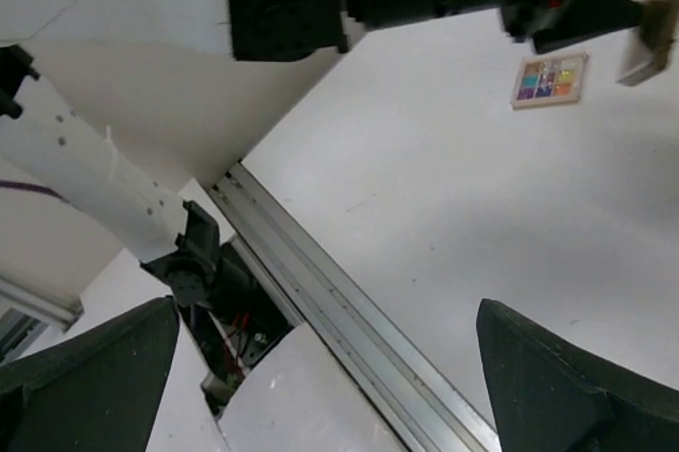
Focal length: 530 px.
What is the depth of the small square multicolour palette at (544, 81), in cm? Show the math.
Physical size ≈ 7.1 cm
Edge pixels: (516, 84), (583, 77)
Apparent size = √((583 - 516)² + (84 - 77)²) = 67 px
Depth = focal length · physical size / apparent size = 530 · 7.1 / 67 = 56.2 cm
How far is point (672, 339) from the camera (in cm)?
38.7
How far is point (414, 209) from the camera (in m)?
0.59
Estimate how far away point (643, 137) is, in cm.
48.4
